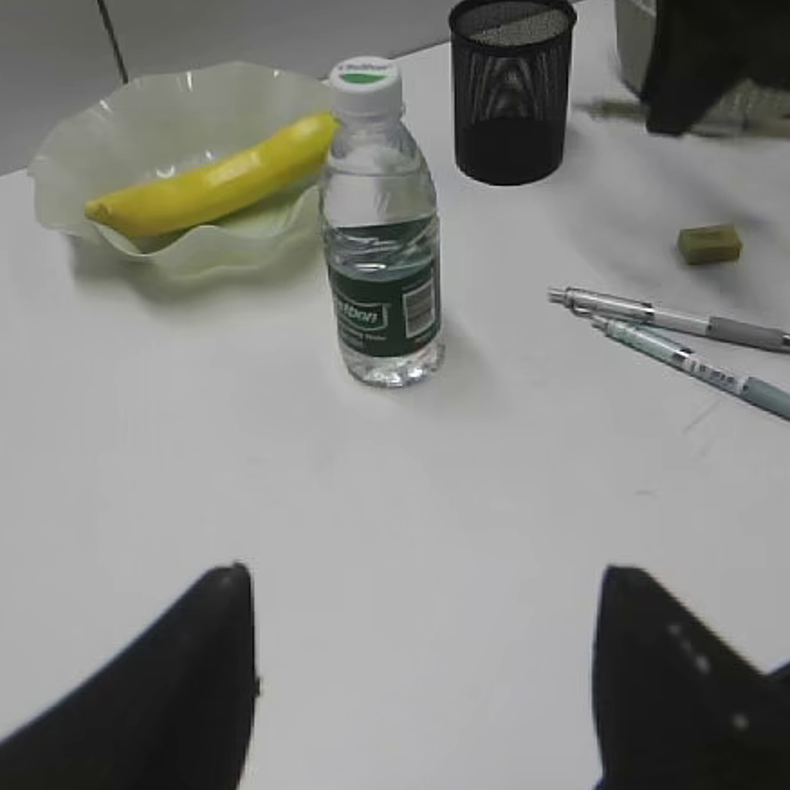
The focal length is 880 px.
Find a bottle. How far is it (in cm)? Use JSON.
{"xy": [379, 211], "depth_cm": 41.8}
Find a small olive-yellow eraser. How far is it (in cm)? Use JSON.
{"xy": [713, 244], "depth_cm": 54.4}
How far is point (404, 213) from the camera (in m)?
0.42
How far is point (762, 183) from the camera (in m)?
0.61
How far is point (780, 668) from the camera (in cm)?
37.2
